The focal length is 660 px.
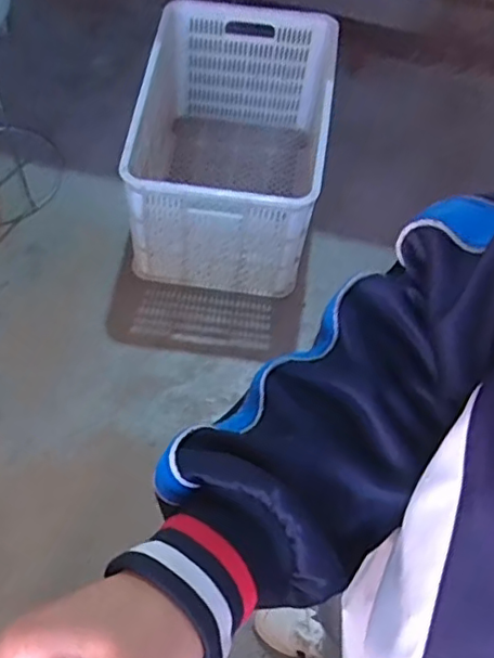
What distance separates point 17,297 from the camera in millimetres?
1514

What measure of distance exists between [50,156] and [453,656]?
6.007 feet

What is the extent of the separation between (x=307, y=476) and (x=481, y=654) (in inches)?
3.81

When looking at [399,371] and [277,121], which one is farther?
[277,121]

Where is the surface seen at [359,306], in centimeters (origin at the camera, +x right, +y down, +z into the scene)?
(5.6, -1.0, 34.9)

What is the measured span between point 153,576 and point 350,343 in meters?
0.15

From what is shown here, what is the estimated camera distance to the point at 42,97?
1774mm

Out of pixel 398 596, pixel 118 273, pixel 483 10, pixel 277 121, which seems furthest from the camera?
pixel 483 10

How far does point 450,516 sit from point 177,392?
120.3cm

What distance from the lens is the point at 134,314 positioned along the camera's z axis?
1.57m

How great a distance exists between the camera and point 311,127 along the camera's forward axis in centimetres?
185.1

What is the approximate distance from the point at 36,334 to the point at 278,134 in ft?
2.77

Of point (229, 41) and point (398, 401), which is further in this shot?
point (229, 41)

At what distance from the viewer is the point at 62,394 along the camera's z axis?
146.6cm

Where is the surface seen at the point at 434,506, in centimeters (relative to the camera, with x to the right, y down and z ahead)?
(7.6, 7.2, 26.6)

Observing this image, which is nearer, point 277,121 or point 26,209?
point 26,209

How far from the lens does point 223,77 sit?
1801 mm

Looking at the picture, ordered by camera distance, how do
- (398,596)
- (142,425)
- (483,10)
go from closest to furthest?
1. (398,596)
2. (142,425)
3. (483,10)

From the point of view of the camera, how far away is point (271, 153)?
6.033 ft

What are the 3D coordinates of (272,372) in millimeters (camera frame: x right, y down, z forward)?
(12, 23, 334)

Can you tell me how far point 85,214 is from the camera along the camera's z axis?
172.5 centimetres

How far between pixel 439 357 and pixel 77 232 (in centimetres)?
146.2

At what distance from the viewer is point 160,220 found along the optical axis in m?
1.46
